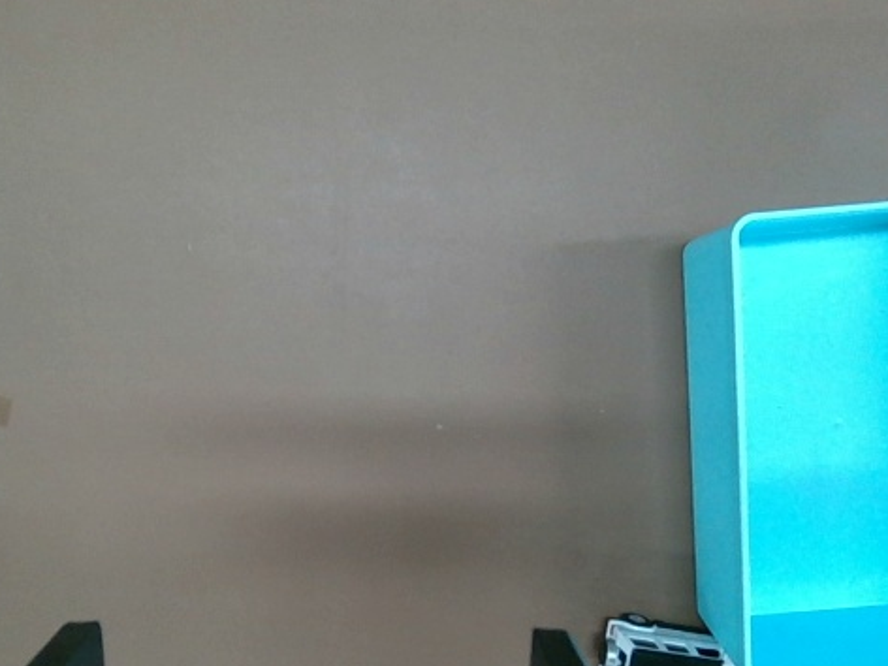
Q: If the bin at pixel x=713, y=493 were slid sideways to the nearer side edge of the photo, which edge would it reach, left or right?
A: right
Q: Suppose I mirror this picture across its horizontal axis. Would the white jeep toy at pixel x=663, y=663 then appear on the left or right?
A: right
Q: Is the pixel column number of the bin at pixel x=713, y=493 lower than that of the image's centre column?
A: no
